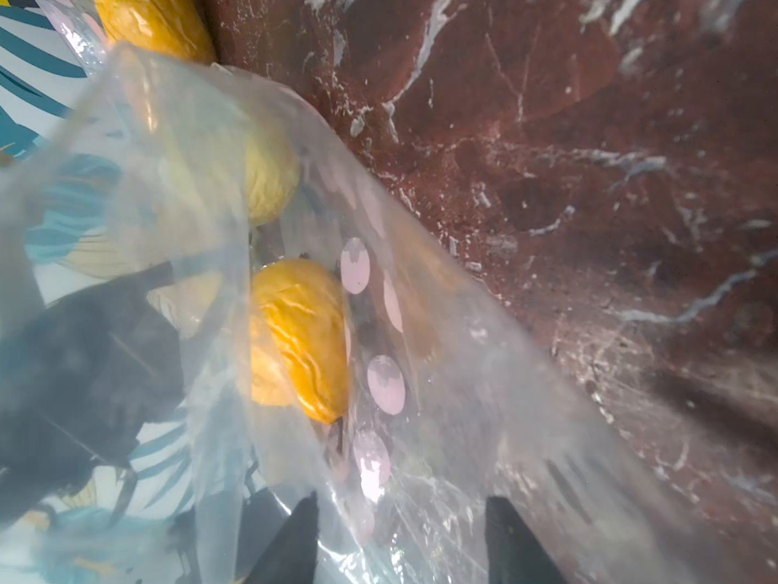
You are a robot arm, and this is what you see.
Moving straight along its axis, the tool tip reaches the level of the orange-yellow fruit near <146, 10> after 0.26 meters.
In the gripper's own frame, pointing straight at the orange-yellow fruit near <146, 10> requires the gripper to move up.
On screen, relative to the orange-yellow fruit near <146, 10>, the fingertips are lower.
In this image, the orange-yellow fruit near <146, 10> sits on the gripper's left.
